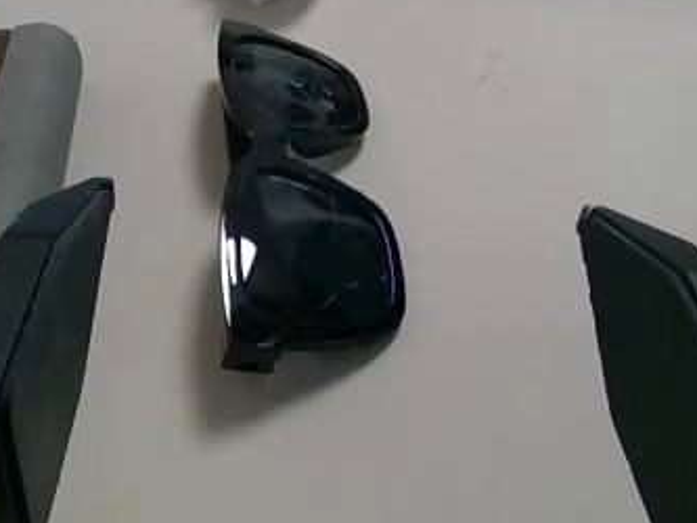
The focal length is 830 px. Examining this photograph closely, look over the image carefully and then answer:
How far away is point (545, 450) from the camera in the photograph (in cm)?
21.3

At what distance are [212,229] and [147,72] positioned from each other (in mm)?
92

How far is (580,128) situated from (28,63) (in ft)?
0.633

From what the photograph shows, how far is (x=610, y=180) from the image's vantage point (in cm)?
27.3

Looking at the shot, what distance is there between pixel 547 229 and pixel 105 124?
0.525 ft

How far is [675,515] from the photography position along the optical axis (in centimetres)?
10.1

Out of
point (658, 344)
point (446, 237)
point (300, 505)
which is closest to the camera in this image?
point (658, 344)

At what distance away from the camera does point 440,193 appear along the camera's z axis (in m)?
0.270

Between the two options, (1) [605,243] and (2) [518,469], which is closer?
(1) [605,243]

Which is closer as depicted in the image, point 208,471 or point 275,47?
point 208,471

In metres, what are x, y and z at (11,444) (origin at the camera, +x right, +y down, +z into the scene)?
(-0.034, 0.018, 0.082)

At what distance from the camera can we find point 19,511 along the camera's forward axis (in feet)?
0.286

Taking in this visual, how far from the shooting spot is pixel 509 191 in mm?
270

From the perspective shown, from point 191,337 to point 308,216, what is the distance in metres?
0.048

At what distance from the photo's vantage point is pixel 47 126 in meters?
0.262

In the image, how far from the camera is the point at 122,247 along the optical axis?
257 millimetres

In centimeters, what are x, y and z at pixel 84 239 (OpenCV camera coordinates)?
(-3.6, -0.3, 10.9)

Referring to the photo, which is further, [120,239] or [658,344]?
[120,239]

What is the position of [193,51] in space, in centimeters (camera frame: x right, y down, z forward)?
(-6.3, -8.6, 32.6)

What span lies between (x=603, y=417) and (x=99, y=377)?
0.133 m

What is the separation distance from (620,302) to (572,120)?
0.188 meters

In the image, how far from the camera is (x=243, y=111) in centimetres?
26.3

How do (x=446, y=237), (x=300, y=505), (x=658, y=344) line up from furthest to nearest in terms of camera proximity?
(x=446, y=237) > (x=300, y=505) > (x=658, y=344)
